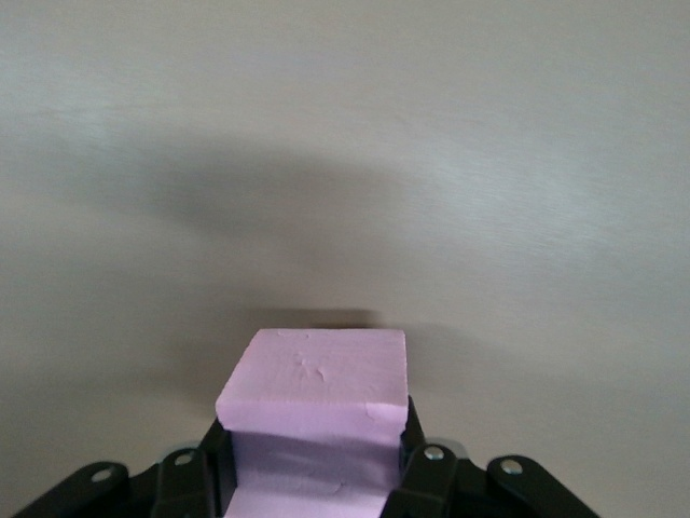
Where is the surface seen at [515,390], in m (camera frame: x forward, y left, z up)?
(0.214, -0.087, -0.067)

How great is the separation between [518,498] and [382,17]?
191mm

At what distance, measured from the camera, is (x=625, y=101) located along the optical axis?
18.9 centimetres

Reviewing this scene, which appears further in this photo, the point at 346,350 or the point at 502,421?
the point at 502,421

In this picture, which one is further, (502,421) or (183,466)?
(502,421)

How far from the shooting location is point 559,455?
0.719 feet

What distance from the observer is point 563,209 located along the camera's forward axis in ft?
0.650

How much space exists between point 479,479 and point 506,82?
0.543 feet

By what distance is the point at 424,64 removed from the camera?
7.50 inches

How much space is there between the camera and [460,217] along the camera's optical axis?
20.1cm

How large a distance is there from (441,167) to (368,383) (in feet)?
0.367

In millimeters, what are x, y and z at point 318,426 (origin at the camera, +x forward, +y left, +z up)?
(123, 9, -49)

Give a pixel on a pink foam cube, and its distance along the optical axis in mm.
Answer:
(314,394), 127 mm

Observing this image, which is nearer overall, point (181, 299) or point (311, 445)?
point (311, 445)

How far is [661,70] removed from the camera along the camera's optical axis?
0.186m

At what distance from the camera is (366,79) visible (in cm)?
19.3

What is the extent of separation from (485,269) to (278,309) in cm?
10.5

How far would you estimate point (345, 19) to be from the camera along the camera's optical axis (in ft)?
0.620
